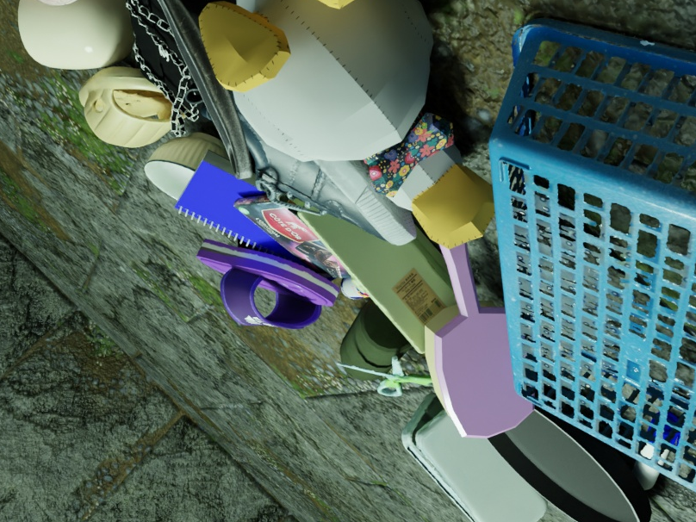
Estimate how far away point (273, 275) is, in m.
0.948
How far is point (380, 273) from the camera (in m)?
0.747
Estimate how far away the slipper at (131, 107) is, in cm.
90.4
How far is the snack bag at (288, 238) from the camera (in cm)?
84.4
